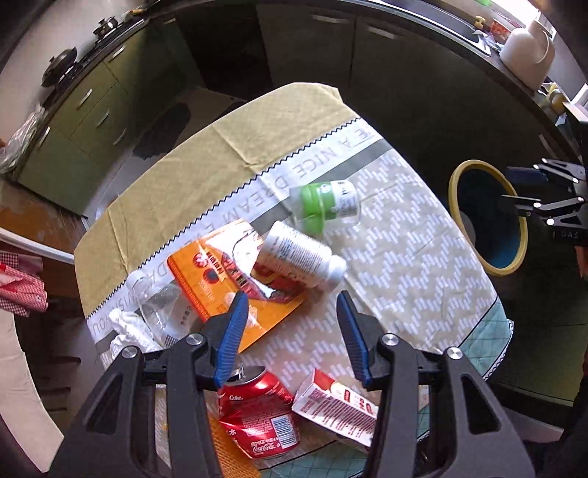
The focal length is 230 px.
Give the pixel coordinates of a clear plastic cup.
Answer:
[162,305]

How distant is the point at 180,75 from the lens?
1.169 meters

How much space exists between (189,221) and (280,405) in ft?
0.825

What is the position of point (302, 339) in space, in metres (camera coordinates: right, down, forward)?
(0.012, 0.110, 0.235)

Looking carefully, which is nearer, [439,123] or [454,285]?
[454,285]

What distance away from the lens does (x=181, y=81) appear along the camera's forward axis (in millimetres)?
1226

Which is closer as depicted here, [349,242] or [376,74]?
[349,242]

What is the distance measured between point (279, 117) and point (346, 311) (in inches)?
12.28

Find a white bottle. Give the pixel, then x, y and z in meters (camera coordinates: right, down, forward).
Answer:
(301, 256), at (0.009, 0.014, 0.206)

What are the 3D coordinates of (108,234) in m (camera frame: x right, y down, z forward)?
(-0.317, -0.012, 0.297)

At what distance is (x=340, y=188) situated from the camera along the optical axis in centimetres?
22.5

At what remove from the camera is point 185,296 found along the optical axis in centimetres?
22.1

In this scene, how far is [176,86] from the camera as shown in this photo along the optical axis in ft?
4.000

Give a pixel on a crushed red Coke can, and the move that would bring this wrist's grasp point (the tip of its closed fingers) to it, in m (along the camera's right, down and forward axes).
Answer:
[257,416], offset (-0.035, 0.149, 0.053)

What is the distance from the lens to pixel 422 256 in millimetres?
245

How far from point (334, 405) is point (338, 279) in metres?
0.126

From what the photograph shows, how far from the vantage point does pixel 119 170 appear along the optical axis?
4.081 ft

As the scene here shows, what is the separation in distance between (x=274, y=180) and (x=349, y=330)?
0.230 meters

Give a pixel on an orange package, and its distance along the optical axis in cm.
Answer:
(235,279), 21.5 cm

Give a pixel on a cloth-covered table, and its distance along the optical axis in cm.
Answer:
(404, 235), 25.3 cm

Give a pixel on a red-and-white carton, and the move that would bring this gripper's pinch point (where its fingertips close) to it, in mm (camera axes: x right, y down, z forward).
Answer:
(334, 405), offset (41, 119, 38)

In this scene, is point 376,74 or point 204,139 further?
point 376,74

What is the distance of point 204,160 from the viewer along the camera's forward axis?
307 millimetres
